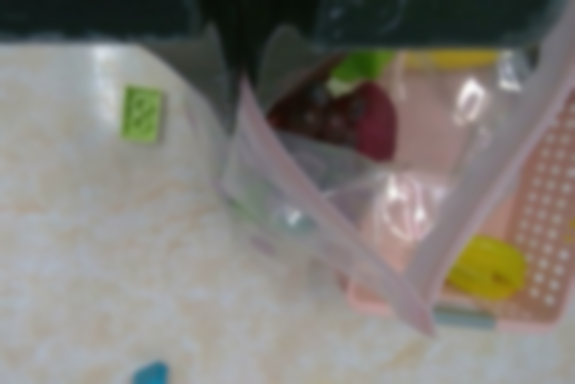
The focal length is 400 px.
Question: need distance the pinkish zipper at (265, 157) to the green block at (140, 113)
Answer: ~27.4 cm.

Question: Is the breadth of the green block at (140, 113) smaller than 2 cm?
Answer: No.

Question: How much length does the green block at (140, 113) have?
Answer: ~4.8 cm.

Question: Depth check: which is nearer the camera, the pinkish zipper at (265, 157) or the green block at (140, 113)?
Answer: The pinkish zipper.

